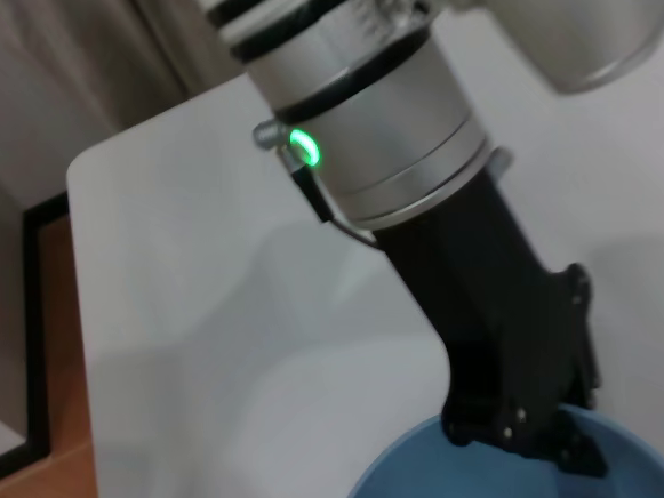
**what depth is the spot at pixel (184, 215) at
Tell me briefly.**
Somewhere near 582 mm.

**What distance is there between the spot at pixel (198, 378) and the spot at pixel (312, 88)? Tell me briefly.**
About 286 mm.

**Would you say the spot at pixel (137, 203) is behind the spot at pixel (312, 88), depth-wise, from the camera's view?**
Yep.

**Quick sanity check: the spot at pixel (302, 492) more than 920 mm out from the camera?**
Nope.

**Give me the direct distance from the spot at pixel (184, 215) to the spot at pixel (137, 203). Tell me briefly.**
roughly 59 mm

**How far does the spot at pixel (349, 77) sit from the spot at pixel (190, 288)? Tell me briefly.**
It's about 329 mm.

